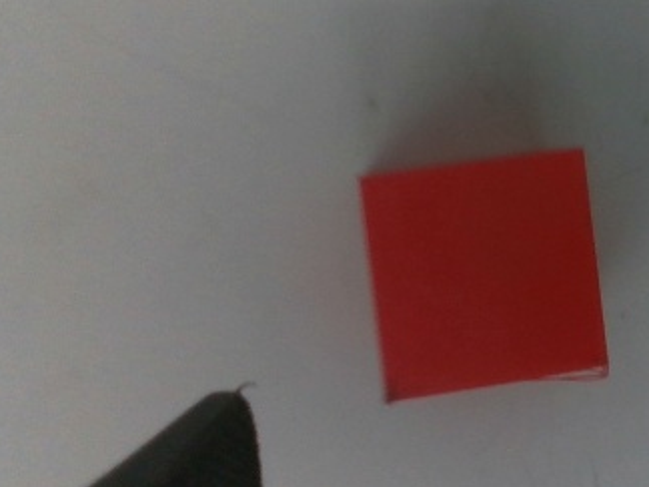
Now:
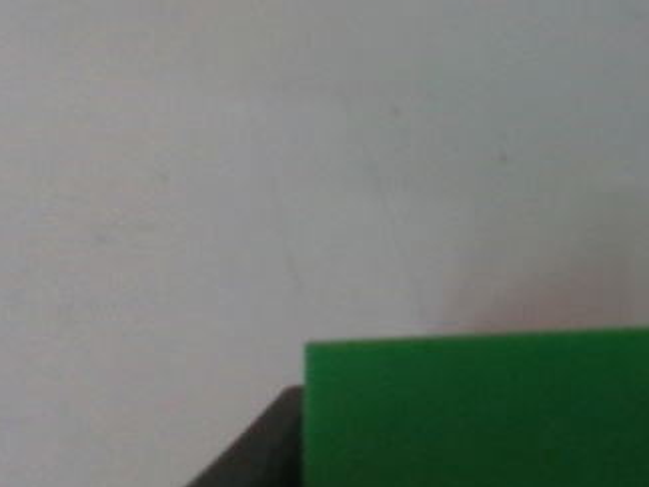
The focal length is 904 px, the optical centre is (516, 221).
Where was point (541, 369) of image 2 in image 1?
moved
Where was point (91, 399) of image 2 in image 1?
out of view
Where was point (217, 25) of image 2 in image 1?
out of view
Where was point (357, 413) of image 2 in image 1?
moved
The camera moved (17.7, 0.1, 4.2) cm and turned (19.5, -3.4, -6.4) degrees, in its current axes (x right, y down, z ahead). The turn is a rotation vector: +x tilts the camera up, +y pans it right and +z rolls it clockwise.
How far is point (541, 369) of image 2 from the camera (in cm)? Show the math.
Match in image 1: it moved, so can't triangulate
Estimated depth ~ 10.0 cm
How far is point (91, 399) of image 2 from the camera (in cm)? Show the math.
Match in image 1: out of view, so can't triangulate
Estimated depth ~ 20.3 cm
